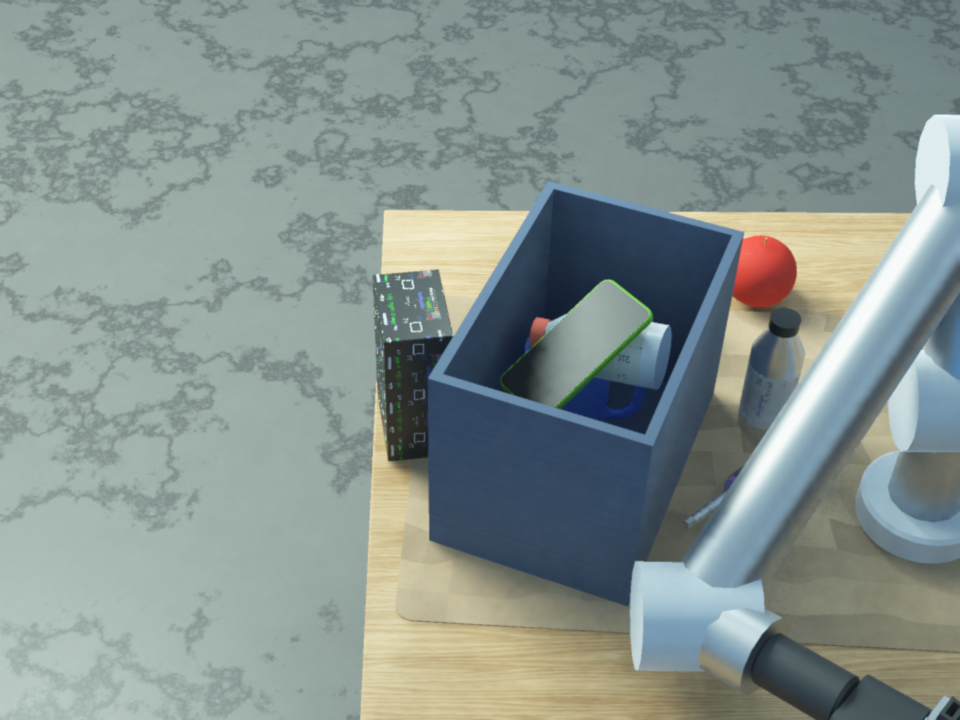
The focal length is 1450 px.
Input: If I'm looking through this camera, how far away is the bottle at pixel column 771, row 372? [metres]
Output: 1.43 m
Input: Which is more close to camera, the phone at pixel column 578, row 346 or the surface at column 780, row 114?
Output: the phone at pixel column 578, row 346
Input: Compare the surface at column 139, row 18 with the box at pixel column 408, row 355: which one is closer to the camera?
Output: the box at pixel column 408, row 355
